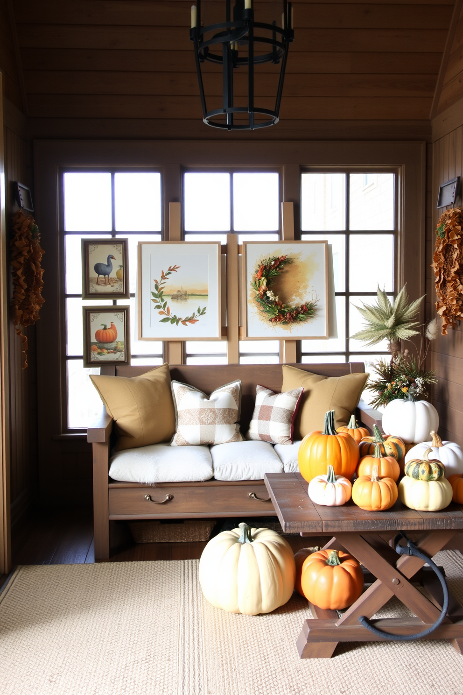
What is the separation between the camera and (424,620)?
7.22ft

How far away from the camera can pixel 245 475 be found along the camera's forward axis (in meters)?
3.03

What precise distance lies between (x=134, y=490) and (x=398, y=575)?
4.71 ft

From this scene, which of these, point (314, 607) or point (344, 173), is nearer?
point (314, 607)

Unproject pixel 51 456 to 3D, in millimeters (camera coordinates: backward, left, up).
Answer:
(-3834, 1211, -731)

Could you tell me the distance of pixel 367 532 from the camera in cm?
223

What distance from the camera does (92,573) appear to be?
2.83m

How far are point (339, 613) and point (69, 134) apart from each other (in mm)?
3223

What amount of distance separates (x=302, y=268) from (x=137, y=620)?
92.6 inches

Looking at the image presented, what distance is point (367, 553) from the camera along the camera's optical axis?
7.00ft

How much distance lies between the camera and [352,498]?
2.16m

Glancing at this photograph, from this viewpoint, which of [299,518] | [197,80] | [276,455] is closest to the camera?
[299,518]

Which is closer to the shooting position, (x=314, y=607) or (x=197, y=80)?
(x=314, y=607)

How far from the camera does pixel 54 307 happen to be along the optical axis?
3797 mm

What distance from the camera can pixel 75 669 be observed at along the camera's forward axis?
2.08m

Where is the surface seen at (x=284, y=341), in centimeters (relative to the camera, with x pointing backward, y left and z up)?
(-384, -36, 4)

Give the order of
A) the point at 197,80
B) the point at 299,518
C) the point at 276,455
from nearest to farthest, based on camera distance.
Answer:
the point at 299,518
the point at 276,455
the point at 197,80

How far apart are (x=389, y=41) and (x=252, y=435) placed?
264cm

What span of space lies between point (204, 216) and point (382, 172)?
4.17 feet

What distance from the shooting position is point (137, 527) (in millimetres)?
3186

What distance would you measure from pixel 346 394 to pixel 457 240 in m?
1.10

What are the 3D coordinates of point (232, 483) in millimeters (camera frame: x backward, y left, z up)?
(-3039, -6, -721)
